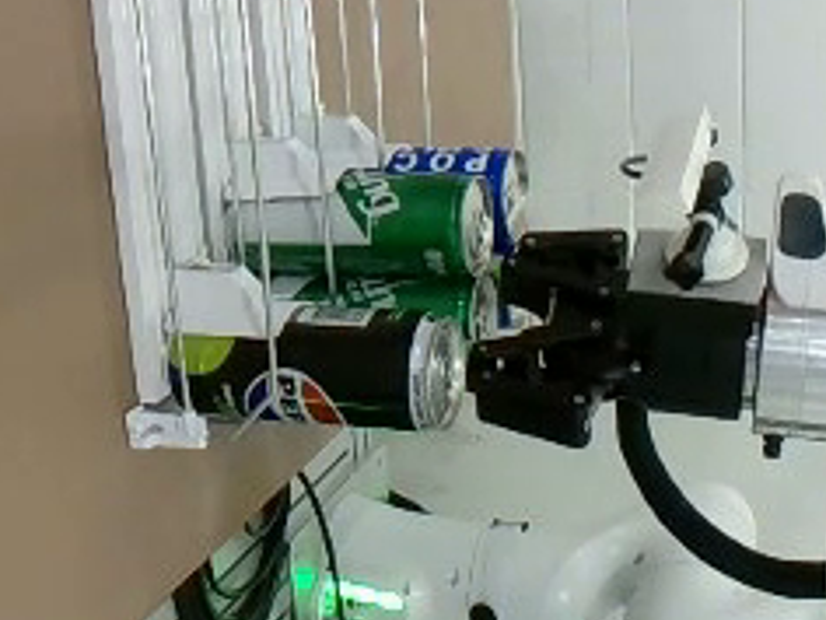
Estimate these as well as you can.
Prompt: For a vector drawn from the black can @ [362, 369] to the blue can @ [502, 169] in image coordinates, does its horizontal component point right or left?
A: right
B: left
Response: A

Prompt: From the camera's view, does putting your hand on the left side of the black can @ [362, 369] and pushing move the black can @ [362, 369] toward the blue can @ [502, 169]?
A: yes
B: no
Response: A

